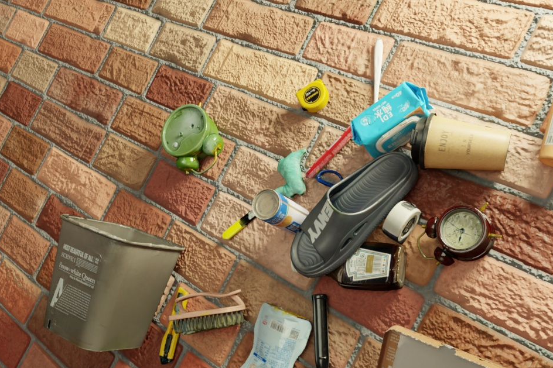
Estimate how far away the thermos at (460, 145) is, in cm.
84.7
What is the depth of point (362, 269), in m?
0.880
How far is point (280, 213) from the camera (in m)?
0.903
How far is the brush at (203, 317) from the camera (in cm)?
99.0
